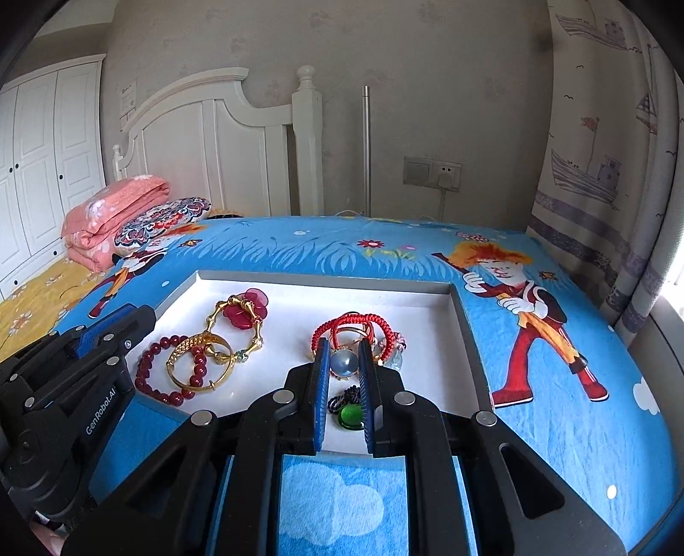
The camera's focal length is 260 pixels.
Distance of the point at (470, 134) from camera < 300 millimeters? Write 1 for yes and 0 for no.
0

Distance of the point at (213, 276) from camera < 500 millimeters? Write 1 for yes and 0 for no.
1

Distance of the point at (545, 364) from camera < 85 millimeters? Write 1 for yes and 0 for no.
0

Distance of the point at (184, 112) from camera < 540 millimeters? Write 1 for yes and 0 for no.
0

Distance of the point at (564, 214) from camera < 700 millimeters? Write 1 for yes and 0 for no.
1

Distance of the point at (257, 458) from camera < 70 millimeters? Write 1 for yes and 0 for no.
1

